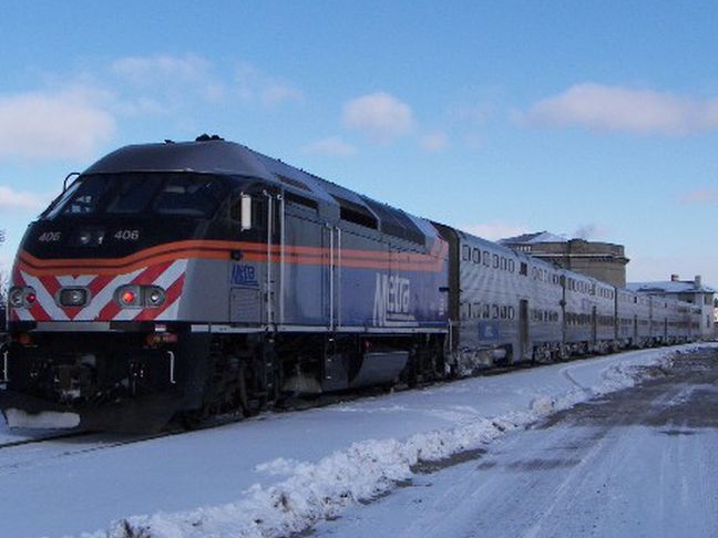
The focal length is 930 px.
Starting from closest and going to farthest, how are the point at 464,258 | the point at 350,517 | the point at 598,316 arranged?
the point at 350,517 → the point at 464,258 → the point at 598,316

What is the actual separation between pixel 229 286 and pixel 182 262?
1.07 metres

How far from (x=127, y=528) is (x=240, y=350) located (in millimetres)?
6890

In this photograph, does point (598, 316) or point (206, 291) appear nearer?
point (206, 291)

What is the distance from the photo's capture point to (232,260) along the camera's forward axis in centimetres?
1282

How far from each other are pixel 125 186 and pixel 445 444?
5645 mm

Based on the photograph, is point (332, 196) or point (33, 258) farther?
point (332, 196)

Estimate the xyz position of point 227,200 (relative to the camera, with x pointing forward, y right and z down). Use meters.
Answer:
(12.74, -1.80, -0.93)

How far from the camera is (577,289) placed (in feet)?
147

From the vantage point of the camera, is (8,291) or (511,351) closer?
(8,291)

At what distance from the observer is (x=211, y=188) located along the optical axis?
42.2 feet

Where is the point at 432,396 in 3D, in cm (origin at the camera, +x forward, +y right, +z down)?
(1929, 151, 263)

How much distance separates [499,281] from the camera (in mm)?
31241

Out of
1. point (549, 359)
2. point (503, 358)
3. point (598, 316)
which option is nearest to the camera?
point (503, 358)

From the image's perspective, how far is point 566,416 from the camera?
17.1 metres

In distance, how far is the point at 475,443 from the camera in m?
13.3

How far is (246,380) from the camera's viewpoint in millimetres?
13916

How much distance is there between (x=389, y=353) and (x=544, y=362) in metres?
20.6

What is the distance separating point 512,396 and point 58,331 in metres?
10.8

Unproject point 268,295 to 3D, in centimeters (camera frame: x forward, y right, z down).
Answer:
(1399, -136, 39)

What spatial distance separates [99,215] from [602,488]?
284 inches

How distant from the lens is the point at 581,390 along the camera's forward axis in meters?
22.5

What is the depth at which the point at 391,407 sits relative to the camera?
16464mm
